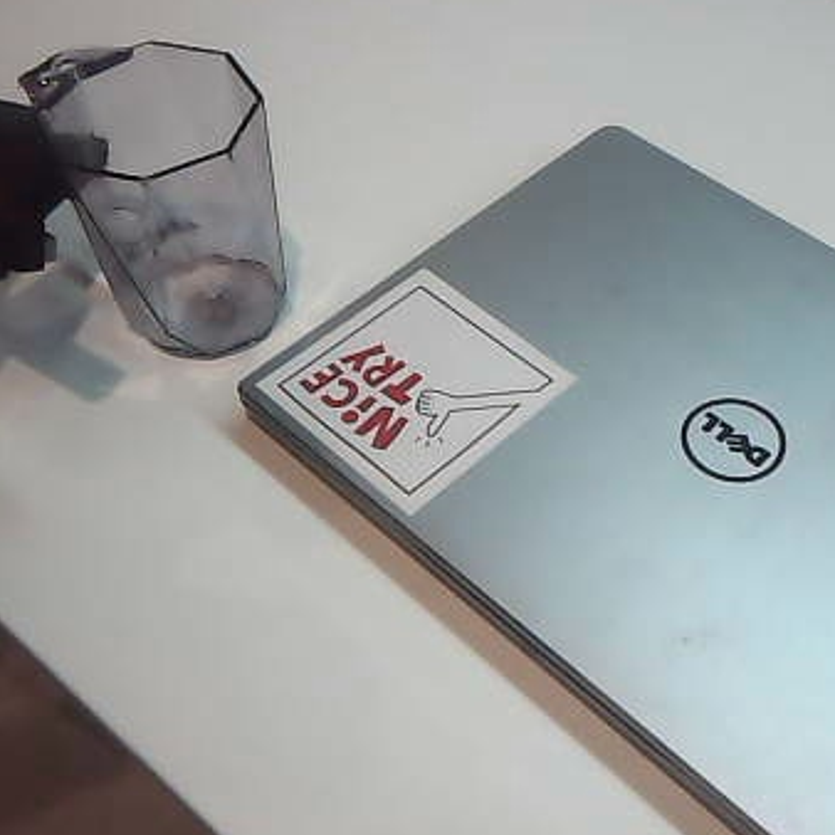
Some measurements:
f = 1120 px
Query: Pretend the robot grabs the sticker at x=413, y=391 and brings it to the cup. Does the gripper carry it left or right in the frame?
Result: left
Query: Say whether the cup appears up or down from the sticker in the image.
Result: up
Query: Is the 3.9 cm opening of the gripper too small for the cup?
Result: Yes.
